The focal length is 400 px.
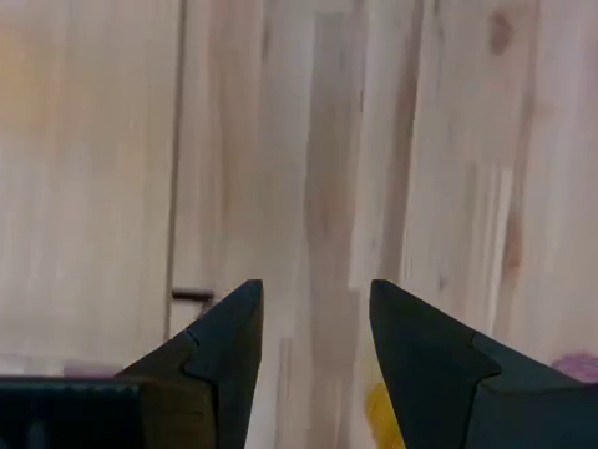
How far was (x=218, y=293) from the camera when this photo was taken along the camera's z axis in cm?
35.3

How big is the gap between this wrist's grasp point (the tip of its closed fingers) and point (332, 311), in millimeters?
255

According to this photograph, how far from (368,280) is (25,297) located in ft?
0.833

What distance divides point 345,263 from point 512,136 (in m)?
0.178

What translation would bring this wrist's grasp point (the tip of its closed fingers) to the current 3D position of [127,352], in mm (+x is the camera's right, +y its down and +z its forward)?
(-95, 46, 95)

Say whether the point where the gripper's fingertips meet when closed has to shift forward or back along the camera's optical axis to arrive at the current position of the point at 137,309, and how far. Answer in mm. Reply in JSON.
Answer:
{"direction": "forward", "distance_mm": 94}

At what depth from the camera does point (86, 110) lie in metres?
0.194

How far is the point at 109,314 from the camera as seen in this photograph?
7.98 inches

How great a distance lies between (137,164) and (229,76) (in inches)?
6.67

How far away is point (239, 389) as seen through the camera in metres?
0.074

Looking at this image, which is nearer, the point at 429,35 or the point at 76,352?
the point at 76,352

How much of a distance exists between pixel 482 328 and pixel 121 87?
34.1 centimetres

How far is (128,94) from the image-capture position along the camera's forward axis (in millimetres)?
194

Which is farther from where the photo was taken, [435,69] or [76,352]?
[435,69]

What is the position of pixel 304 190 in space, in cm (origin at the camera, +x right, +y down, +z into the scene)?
(0.4, -2.9, 34.7)

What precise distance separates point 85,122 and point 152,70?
0.138 ft

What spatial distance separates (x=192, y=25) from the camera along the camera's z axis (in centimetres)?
33.2

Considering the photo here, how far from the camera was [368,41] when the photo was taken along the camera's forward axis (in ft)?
1.107

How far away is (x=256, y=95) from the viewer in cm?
33.9

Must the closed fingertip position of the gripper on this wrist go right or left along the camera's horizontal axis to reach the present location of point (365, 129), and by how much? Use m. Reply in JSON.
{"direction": "right", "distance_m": 0.050}

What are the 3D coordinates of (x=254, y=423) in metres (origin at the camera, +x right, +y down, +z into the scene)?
(-0.041, 0.182, 0.364)

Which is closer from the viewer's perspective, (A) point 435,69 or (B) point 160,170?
(B) point 160,170

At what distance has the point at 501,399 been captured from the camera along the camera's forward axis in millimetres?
54

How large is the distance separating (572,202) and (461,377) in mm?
362

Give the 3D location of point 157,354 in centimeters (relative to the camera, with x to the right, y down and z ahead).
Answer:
(-2.3, 2.1, 6.5)
